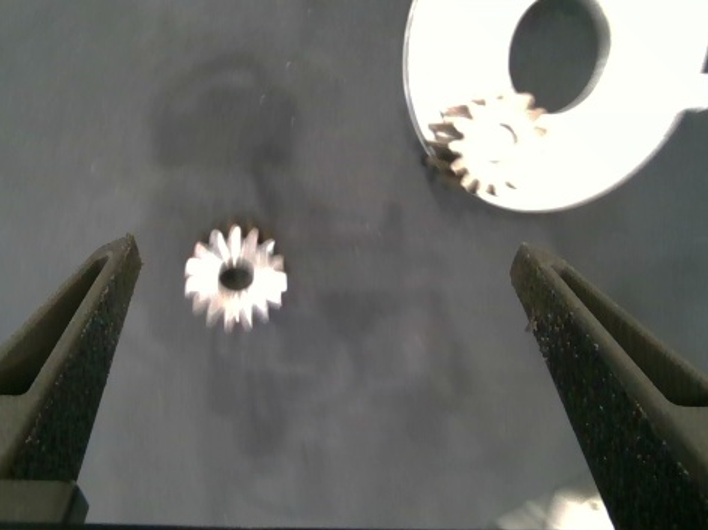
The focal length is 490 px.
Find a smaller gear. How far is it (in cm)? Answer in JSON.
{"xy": [233, 268], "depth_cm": 20.8}
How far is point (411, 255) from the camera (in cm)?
23.8
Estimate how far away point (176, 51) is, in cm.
19.5
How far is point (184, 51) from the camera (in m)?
0.196
